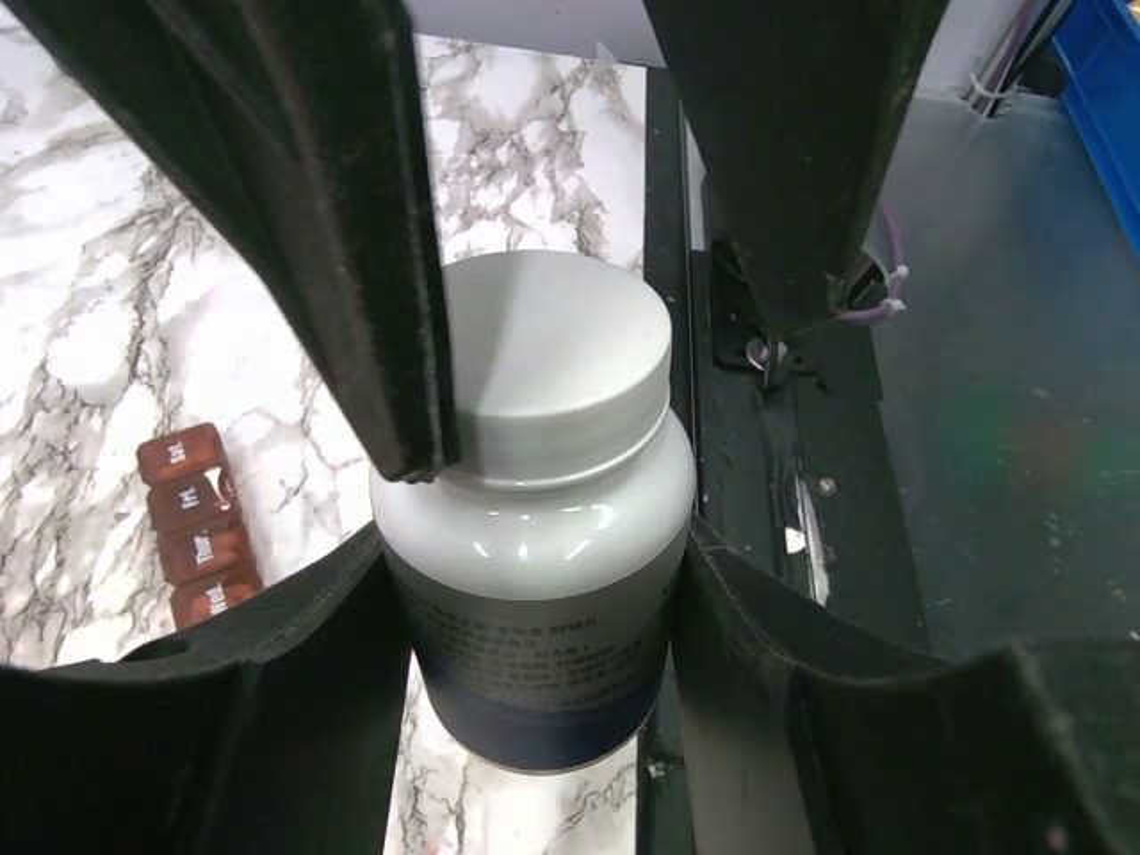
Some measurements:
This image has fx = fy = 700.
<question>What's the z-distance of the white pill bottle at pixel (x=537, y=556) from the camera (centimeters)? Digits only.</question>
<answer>9.0</answer>
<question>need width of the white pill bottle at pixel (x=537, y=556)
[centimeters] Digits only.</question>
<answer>4.6</answer>
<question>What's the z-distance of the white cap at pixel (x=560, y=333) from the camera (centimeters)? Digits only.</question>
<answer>8.9</answer>
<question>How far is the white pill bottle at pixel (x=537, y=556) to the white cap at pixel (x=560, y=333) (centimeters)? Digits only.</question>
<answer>2.9</answer>
